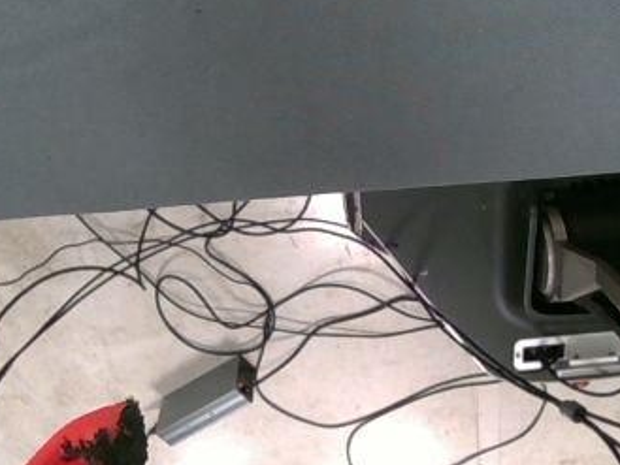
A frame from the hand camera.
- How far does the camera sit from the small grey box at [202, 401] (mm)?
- 1446 millimeters
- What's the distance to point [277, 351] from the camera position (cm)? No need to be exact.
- 146 centimeters
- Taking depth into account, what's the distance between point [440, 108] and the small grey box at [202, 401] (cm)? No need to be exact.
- 129 centimeters
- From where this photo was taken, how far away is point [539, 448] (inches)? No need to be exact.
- 64 inches
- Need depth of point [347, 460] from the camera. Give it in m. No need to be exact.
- 1.65 meters
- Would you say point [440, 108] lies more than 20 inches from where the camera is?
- Nope
